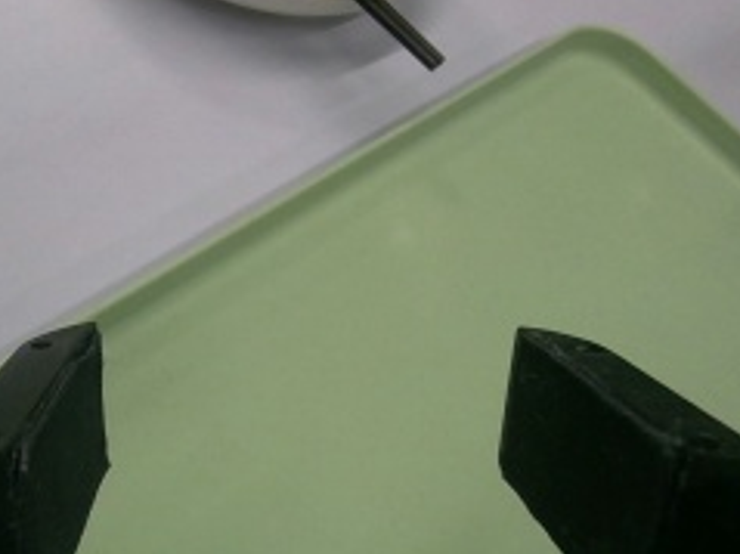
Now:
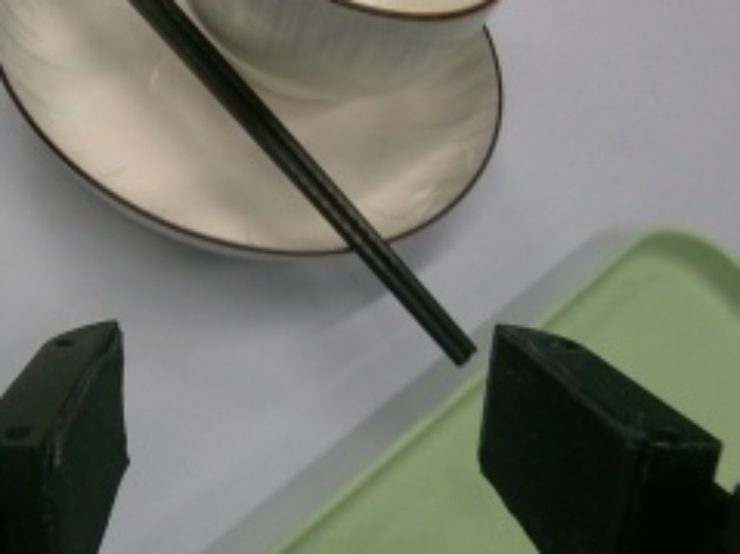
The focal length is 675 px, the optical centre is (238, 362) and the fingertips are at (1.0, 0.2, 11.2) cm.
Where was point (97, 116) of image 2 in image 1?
out of view
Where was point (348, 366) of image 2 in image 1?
[343, 107]
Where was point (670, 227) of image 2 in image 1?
[594, 24]
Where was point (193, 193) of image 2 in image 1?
out of view
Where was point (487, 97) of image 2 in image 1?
out of view
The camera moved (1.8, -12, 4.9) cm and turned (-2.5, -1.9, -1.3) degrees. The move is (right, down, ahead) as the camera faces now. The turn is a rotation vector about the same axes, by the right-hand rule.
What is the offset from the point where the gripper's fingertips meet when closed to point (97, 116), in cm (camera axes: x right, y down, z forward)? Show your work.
In image 1: out of view, so can't triangulate
Depth ~ 23.1 cm
Right of the camera = (x - centre x) * depth / focal length = (97 - 238) * 23.1 / 675 = -4.8 cm
Down from the camera = (y - centre y) * depth / focal length = (116 - 362) * 23.1 / 675 = -8.4 cm
From the fingertips = (right, down, depth) - fingertips = (-4.8, -8.4, 23.1) - (1.0, 0.2, 11.2) = (-5.8, -8.6, 11.9) cm
If I closed now, would that point be between the fingertips? no
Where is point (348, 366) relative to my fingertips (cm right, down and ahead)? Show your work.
In image 1: (343, 107)
Lens distortion: small
With the camera's turn undone = (343, 107) rotated by (2.5, 1.9, 1.3) degrees = (374, 74)
Disparity in y = 74 - 366 = -292 px
Pixels from centre = 74 - 362 = -288 px
Depth = (focal length * move down - pixels from centre * move ahead) / disparity = (675 * (-12) - (-288) * 4.9) / (-292) = (-8100 - (-1411.2)) / (-292) = -6688.8 / (-292) = 22.9 cm
Right of the camera = (x - centre x) * depth / focal length = (348 - 238) * 22.9 / 675 = 3.7 cm
Down from the camera = (y - centre y) * depth / focal length = (366 - 362) * 22.9 / 675 = 0.1 cm
From the fingertips = (right, down, depth) - fingertips = (3.7, 0.1, 22.9) - (1.0, 0.2, 11.2) = (2.7, -0.1, 11.7) cm
If I closed now, would that point be between the fingertips? no
